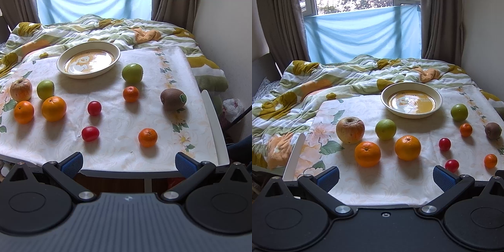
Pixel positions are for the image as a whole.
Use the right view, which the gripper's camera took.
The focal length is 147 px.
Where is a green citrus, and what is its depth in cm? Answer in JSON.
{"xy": [385, 129], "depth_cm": 34.0}
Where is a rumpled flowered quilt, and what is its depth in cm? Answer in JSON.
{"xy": [288, 95], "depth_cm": 84.8}
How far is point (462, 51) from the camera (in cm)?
120.2
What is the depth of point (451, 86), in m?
0.91
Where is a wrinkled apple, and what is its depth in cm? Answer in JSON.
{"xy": [350, 130], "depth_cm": 32.3}
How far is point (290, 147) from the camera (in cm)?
62.0
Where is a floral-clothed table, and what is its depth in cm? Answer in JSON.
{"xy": [386, 189], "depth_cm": 27.6}
